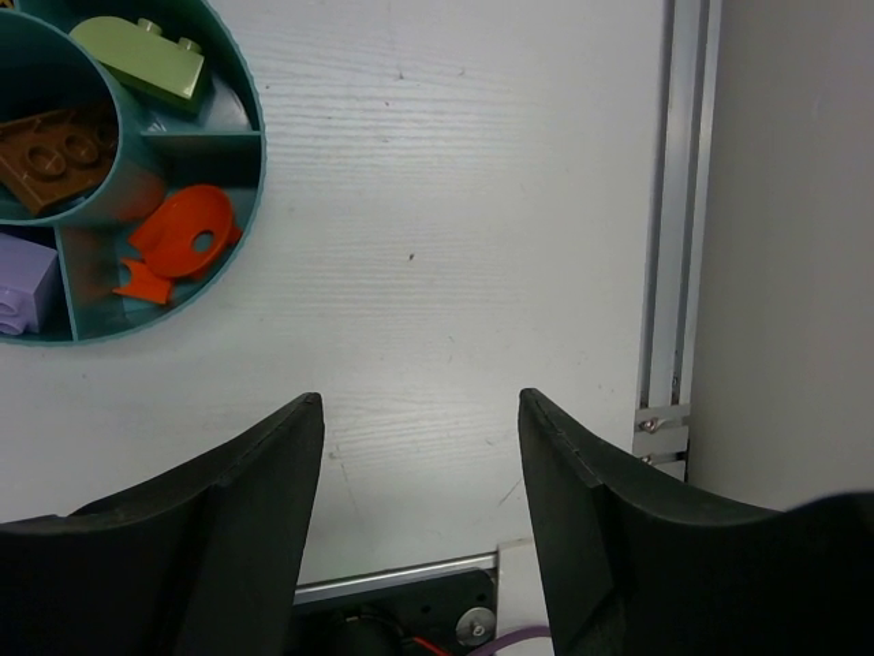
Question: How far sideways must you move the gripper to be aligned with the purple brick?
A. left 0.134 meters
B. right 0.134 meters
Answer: A

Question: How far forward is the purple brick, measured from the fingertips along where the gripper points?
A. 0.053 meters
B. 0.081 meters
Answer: A

